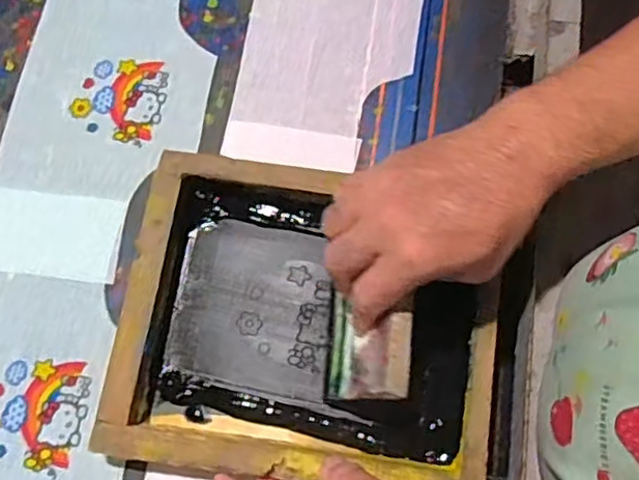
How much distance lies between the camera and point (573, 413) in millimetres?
406

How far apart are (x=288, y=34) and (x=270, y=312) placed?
24.8cm

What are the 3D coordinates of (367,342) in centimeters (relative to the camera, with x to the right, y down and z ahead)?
(3.2, 6.8, 43.5)

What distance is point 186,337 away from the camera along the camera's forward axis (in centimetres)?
51.4

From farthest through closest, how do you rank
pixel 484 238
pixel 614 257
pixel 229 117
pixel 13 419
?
pixel 229 117 > pixel 13 419 > pixel 614 257 > pixel 484 238

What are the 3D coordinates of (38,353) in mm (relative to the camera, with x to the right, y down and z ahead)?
(-214, 86, 517)

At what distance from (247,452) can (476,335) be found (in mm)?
180

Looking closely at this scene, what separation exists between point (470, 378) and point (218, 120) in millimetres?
300

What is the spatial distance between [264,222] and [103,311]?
14.3 centimetres

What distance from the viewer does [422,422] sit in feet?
1.60

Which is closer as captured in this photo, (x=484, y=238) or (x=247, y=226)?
(x=484, y=238)

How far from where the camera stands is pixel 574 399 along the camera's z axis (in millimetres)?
407

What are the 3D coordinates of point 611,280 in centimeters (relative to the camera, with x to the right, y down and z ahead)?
(19.1, 2.6, 41.6)

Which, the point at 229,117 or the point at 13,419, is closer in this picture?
the point at 13,419

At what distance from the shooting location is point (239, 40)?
0.58 m

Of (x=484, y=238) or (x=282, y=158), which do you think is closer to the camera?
(x=484, y=238)

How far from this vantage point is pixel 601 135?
1.212ft

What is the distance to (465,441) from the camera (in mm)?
449

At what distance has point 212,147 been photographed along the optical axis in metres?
0.56

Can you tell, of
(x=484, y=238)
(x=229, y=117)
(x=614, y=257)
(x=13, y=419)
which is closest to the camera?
(x=484, y=238)

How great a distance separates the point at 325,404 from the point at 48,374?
212mm

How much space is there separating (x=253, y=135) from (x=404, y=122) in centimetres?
13.0

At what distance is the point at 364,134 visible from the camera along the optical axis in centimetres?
55.0
